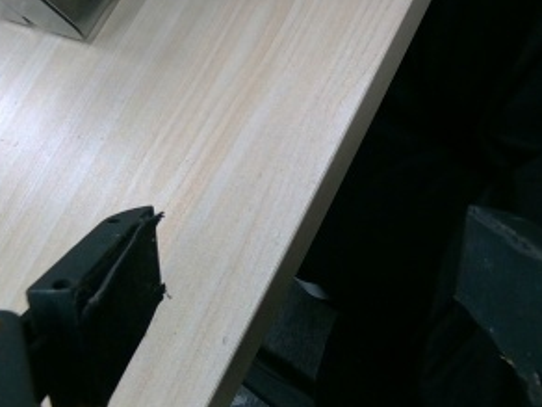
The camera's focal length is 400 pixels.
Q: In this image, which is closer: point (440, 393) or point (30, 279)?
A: point (30, 279)
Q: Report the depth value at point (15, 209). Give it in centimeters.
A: 20
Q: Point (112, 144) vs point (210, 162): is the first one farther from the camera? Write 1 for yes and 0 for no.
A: 1
